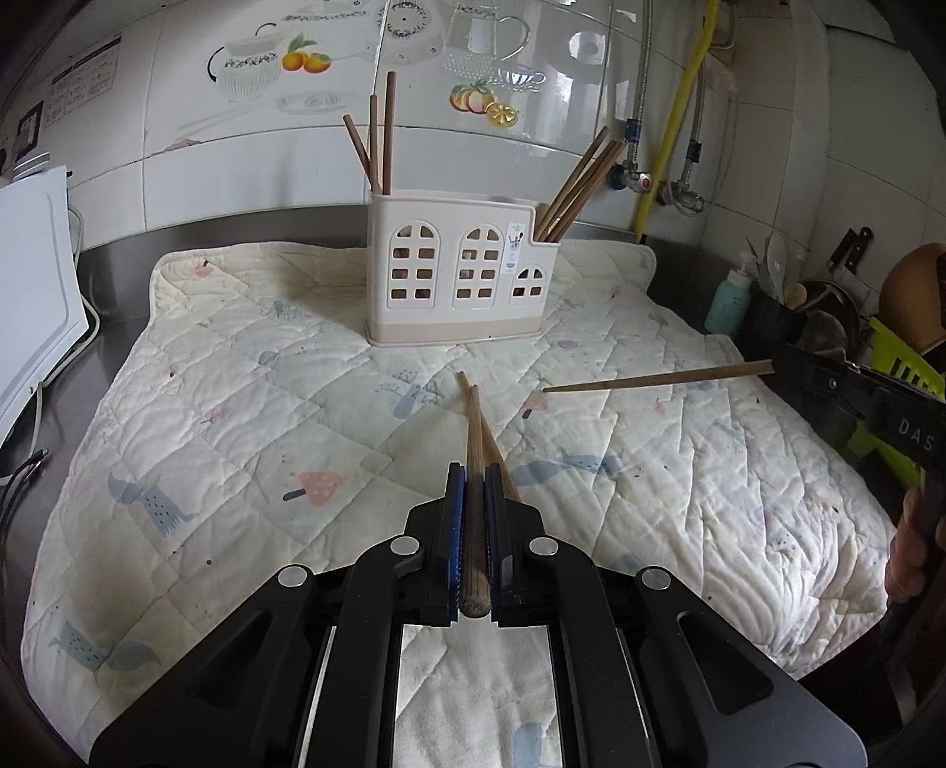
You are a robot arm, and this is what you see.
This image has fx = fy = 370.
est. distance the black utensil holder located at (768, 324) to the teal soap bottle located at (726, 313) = 8 cm
